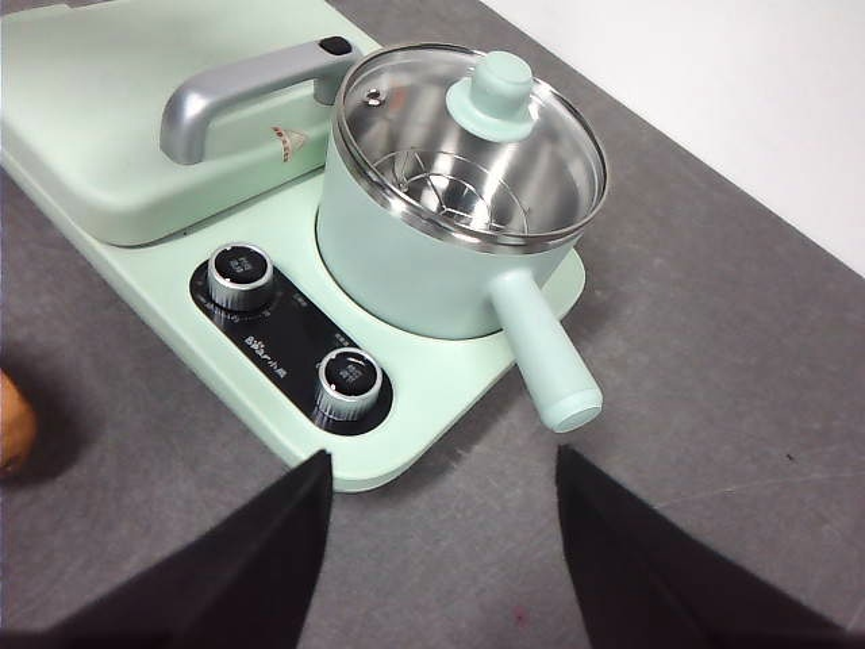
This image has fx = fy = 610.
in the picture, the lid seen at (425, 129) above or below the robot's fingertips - above
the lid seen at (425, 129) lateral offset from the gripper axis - left by 11 mm
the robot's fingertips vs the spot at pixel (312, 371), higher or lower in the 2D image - lower
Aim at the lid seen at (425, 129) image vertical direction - up
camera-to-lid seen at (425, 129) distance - 373 mm
